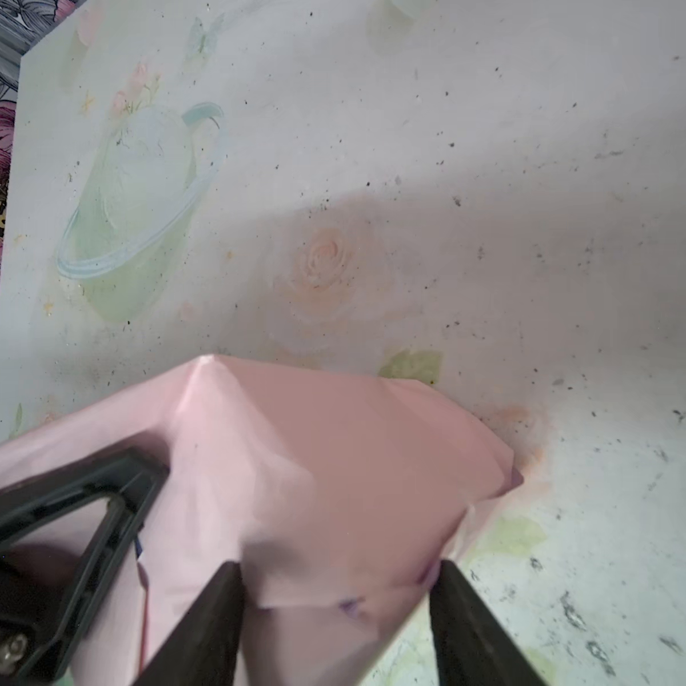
To face the pink paper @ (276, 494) head-on, the arm should shift in its camera frame up.
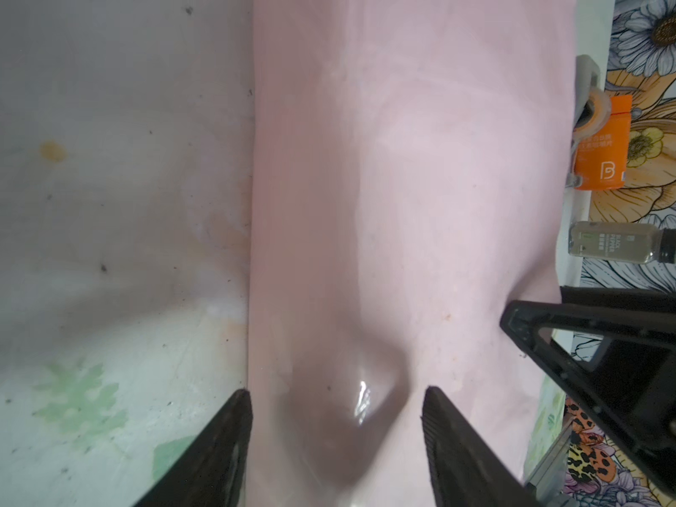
To face the thin pale pink paper sheet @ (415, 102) head-on, the arm should shift in its camera frame up.
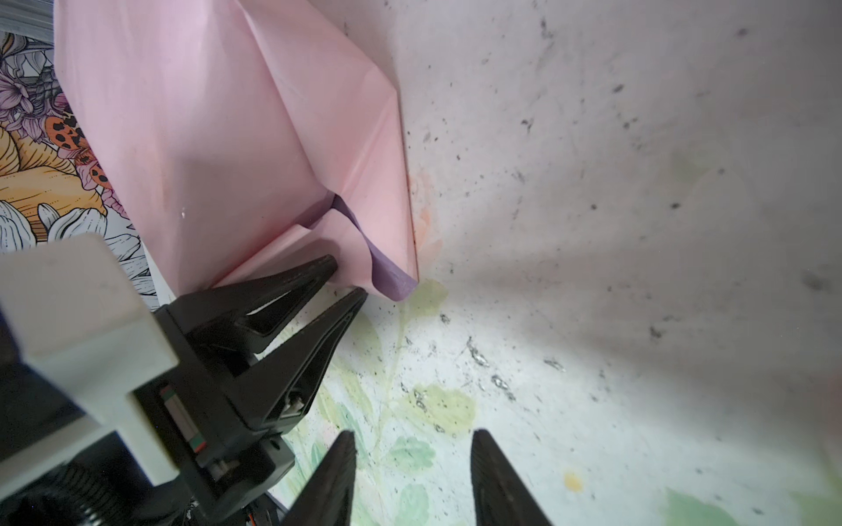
To face the pink paper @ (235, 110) head-on, the arm should shift in its camera frame up.
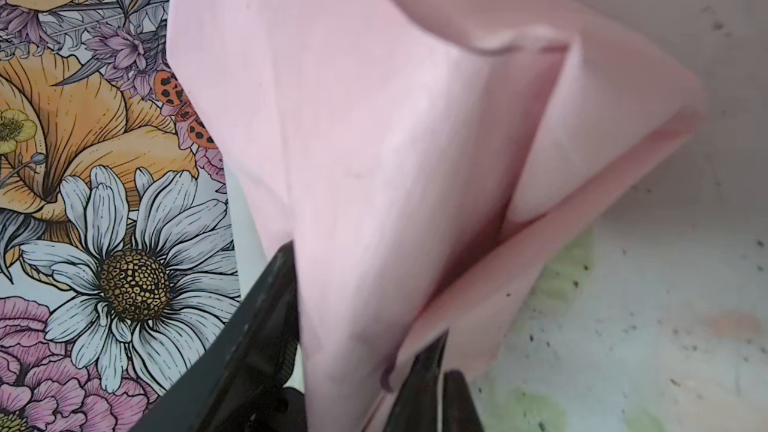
To face the pink paper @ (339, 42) head-on, the arm should shift in its camera frame up.
